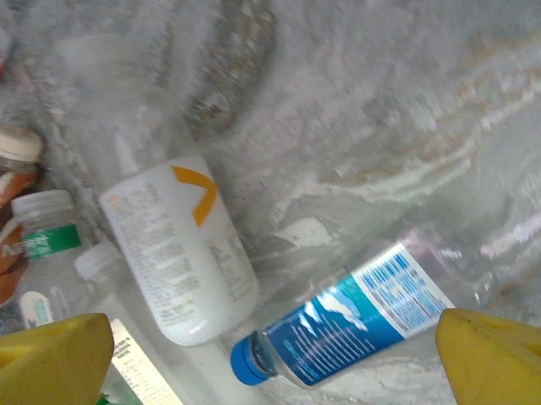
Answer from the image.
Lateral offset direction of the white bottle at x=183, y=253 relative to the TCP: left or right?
left

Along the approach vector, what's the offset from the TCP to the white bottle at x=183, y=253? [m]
0.08

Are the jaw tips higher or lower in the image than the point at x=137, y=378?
higher

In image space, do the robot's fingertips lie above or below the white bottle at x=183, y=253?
below

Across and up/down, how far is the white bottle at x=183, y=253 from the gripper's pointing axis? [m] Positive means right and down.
(-0.05, 0.03)

